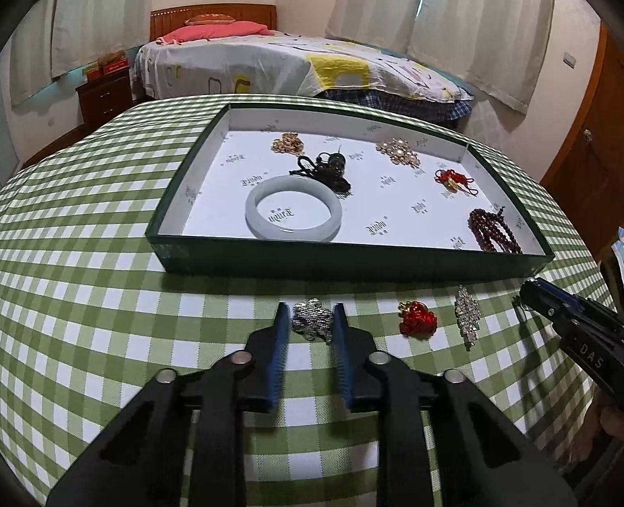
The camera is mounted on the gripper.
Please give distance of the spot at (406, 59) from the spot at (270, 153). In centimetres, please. about 175.9 centimetres
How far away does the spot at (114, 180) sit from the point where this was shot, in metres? about 0.184 metres
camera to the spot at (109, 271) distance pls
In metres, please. about 0.126 metres
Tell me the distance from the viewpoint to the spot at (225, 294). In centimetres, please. about 13.4 centimetres
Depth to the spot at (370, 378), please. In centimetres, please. about 7.3 centimetres
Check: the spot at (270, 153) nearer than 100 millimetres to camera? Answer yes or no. no
